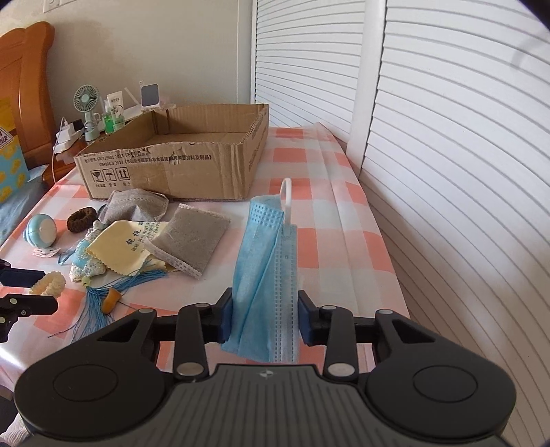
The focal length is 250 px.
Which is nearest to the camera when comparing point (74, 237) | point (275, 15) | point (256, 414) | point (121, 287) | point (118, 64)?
point (256, 414)

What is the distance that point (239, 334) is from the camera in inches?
4.86

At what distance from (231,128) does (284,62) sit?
1.313ft

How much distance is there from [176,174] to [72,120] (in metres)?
0.991

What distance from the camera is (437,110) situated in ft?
0.815

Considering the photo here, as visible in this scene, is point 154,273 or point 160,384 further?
point 154,273

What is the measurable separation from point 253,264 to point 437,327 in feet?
1.181

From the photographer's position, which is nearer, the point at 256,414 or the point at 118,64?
the point at 256,414

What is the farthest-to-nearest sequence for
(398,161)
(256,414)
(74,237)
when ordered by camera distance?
(398,161), (74,237), (256,414)

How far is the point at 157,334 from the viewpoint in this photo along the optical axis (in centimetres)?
8.3

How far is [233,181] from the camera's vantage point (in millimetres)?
293

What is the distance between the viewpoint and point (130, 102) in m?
0.859

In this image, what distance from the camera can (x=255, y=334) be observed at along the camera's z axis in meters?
0.124

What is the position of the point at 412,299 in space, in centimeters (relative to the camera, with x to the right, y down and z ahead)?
(24.8, 10.7, 37.5)

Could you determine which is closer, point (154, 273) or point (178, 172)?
point (154, 273)

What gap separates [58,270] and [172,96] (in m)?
0.967

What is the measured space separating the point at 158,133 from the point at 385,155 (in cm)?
45.7

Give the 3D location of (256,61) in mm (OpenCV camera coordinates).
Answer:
(-42, -725, 888)

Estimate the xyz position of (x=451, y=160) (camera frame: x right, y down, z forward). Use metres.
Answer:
(0.235, -0.096, 0.253)

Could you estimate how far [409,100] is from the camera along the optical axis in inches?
11.29

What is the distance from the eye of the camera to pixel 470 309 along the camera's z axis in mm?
257

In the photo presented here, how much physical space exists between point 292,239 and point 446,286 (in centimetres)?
30.3

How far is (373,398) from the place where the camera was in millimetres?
45
